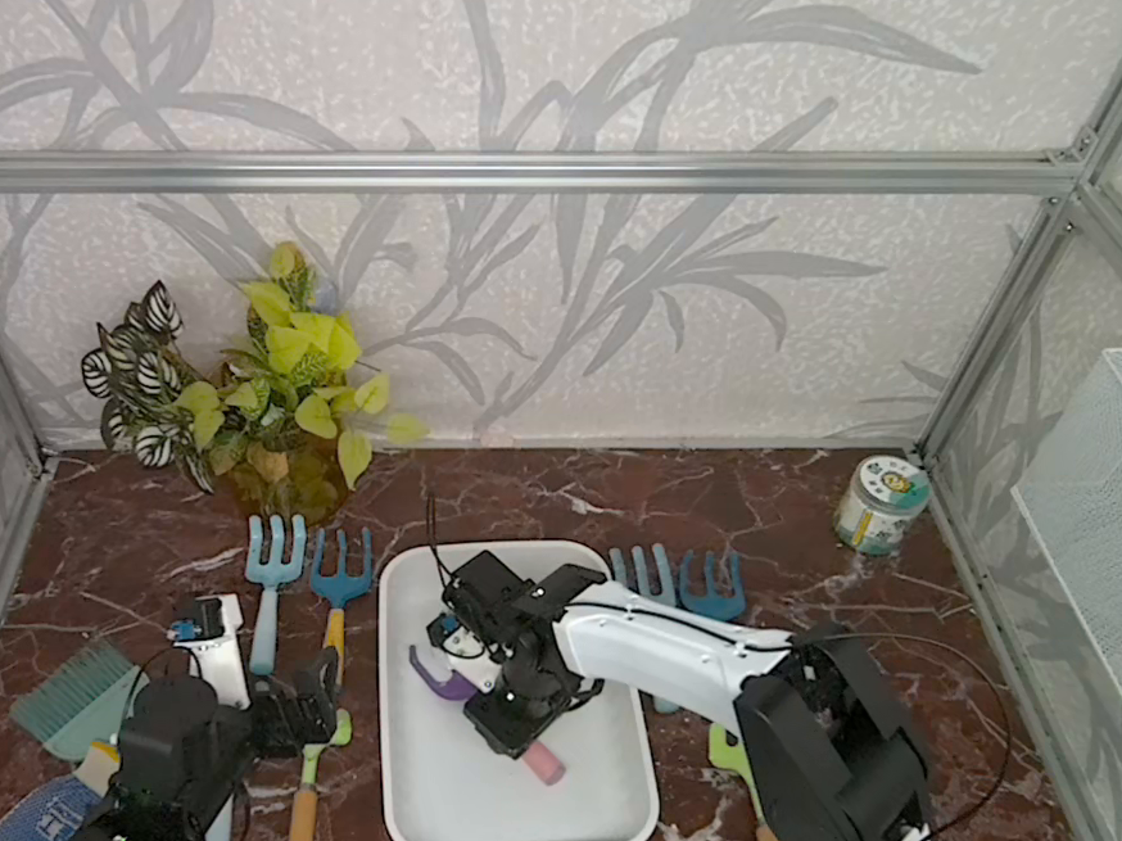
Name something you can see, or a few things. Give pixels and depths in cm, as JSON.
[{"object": "potted plant amber vase", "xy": [277, 416], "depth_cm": 102.5}]
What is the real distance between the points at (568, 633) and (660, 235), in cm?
55.3
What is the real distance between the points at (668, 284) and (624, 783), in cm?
56.6
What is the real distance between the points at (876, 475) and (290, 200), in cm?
72.6
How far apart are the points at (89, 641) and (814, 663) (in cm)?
76.9
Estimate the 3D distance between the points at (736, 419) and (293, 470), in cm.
58.9
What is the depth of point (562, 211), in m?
1.022
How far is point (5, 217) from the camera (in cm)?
101.6
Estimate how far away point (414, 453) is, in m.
1.230
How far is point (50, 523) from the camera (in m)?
1.160
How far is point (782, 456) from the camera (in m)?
1.222
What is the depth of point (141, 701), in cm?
65.2
